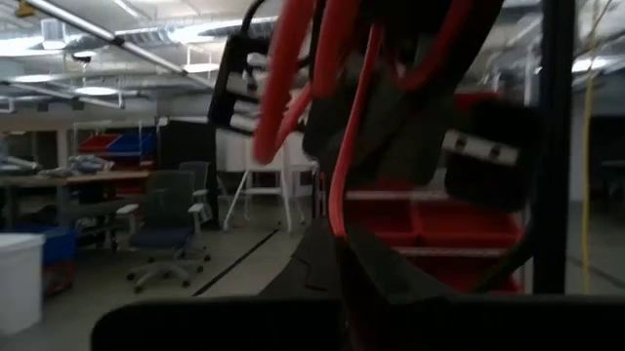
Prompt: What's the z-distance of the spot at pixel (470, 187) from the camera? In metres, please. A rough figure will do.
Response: 0.18 metres

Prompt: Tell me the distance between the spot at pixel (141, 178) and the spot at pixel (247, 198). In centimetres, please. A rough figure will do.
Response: 193 centimetres

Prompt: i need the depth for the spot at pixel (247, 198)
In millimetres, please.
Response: 5208 millimetres

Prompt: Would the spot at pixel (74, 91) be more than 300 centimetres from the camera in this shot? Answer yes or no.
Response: yes

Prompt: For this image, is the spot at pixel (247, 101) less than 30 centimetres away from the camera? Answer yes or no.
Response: yes

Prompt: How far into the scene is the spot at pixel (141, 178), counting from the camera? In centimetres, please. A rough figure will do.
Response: 349 centimetres

